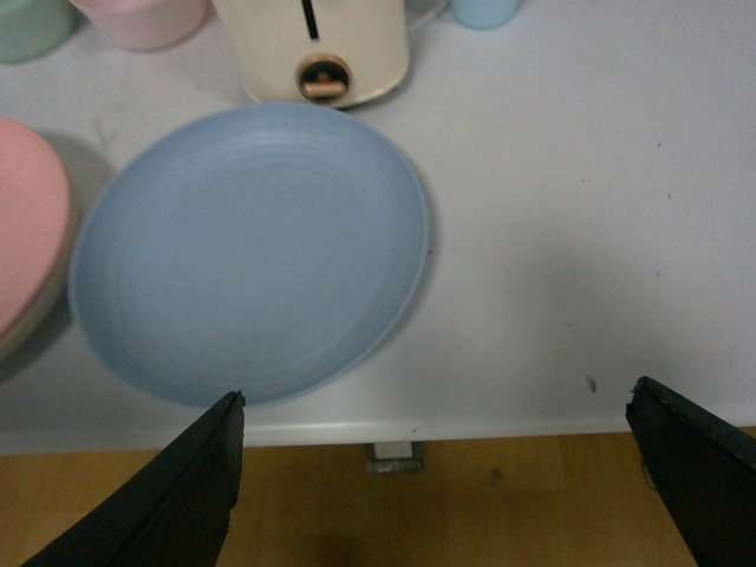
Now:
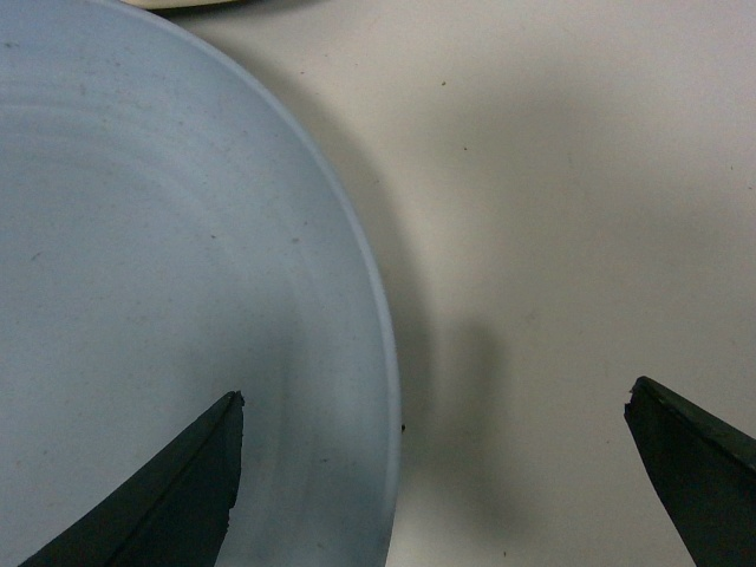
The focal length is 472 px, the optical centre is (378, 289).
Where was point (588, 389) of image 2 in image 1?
[515, 245]
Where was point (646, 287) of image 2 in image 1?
[537, 210]
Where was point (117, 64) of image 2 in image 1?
[324, 143]
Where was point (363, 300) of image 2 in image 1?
[423, 208]
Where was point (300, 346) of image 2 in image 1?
[399, 231]
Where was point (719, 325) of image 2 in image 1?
[569, 221]
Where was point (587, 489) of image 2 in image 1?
[516, 278]
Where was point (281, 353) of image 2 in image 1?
[392, 235]
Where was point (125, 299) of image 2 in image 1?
[329, 223]
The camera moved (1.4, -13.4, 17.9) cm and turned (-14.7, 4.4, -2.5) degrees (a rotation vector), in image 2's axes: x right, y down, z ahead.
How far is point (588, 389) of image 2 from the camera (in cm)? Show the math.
In image 1: (515, 245)
Lens distortion: small
Without the rotation = (515, 245) rotated by (14.7, -4.4, 2.5) degrees = (488, 125)
Shift in y = 125 - 389 = -264 px
Pixels from centre = 125 - 289 = -164 px
Depth = (focal length · move down - pixels from centre · move ahead) / shift = (472 · (-13.4) - (-164) · 17.9) / (-264) = (-6324.8 - (-2935.6)) / (-264) = -3389.2 / (-264) = 12.8 cm
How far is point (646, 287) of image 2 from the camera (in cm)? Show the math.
In image 1: (537, 210)
Lens distortion: small
Without the rotation = (537, 210) rotated by (14.7, -4.4, 2.5) degrees = (514, 87)
Shift in y = 87 - 287 = -200 px
Pixels from centre = 87 - 289 = -202 px
Depth = (focal length · move down - pixels from centre · move ahead) / shift = (472 · (-13.4) - (-202) · 17.9) / (-200) = (-6324.8 - (-3615.8)) / (-200) = -2709 / (-200) = 13.5 cm
